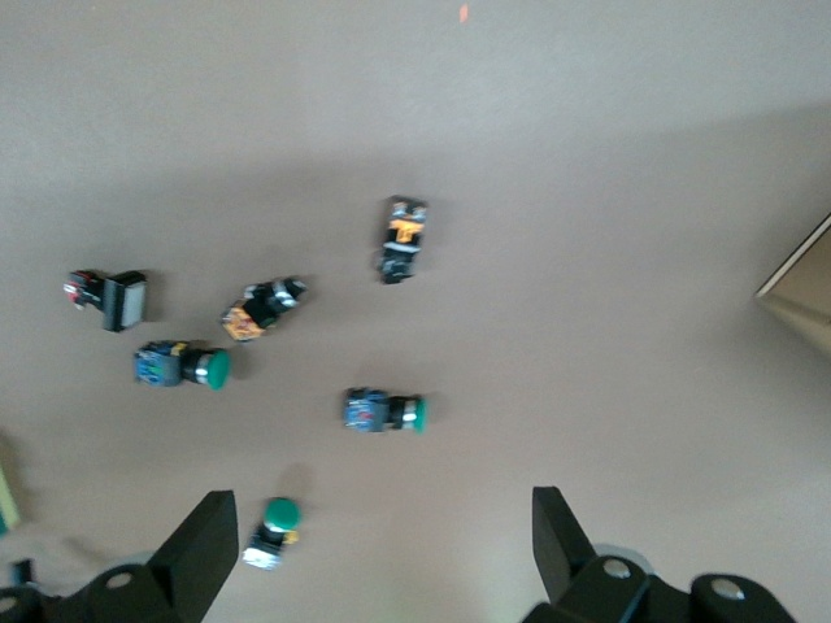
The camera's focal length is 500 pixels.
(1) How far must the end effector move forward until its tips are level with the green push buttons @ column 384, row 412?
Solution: 32.2cm ahead.
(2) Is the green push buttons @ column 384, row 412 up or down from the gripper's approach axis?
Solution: The gripper should go down.
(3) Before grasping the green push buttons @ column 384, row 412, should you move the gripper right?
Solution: No
